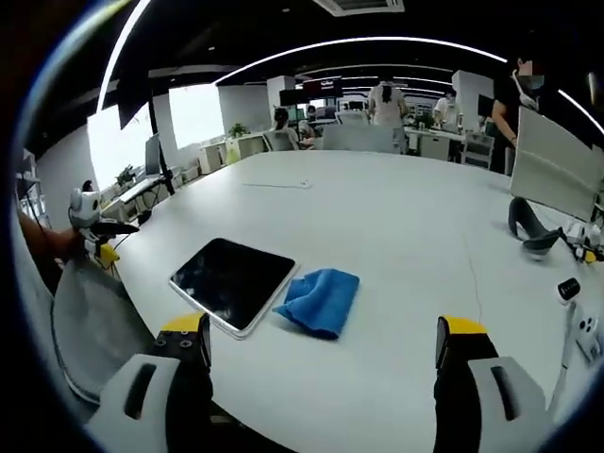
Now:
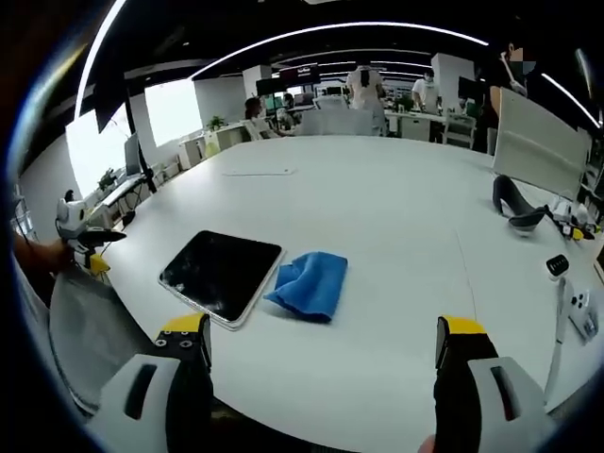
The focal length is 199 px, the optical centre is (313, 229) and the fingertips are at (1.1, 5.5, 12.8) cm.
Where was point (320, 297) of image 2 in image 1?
[328, 314]
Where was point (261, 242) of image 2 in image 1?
[275, 254]
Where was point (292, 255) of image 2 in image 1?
[305, 270]
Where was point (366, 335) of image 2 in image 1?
[371, 356]
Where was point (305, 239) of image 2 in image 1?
[318, 254]
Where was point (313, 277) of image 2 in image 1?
[323, 293]
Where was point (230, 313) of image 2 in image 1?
[238, 322]
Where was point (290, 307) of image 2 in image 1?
[298, 321]
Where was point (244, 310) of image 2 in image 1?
[253, 320]
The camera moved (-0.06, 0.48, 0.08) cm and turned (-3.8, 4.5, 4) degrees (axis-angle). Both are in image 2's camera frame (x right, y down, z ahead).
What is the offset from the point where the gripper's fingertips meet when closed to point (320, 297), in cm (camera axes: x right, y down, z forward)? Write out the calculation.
In image 1: (328, 314)
Lens distortion: small
Corrected for the turn = (328, 314) rotated by (3.8, -4.5, -4) degrees = (317, 298)
Shift in x = 317 - 320 = -3 px, too small to triangulate
Depth by eye ≈ 23.4 cm
Right of the camera ≈ 0.9 cm
Down from the camera ≈ 8.4 cm
From the fingertips = (right, down, depth) - fingertips = (0.9, 8.4, 23.4) - (1.1, 5.5, 12.8) = (-0.2, 2.9, 10.6) cm
Would the fingertips close on that exact spot? no
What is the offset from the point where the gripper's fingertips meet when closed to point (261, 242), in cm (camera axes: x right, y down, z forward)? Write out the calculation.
In image 1: (275, 254)
Lens distortion: small
Corrected for the turn = (275, 254) rotated by (3.8, -4.5, -4) degrees = (260, 244)
Shift in y = 244 - 242 = 2 px, too small to triangulate
Depth by eye ≈ 35.5 cm
Right of the camera = (x - centre x) * depth / focal length = (261 - 313) * 35.5 / 199 = -9.3 cm
Down from the camera = (y - centre y) * depth / focal length = (242 - 229) * 35.5 / 199 = 2.3 cm
From the fingertips = (right, down, depth) - fingertips = (-9.3, 2.3, 35.5) - (1.1, 5.5, 12.8) = (-10.4, -3.2, 22.7) cm
Would the fingertips close on that exact spot? no
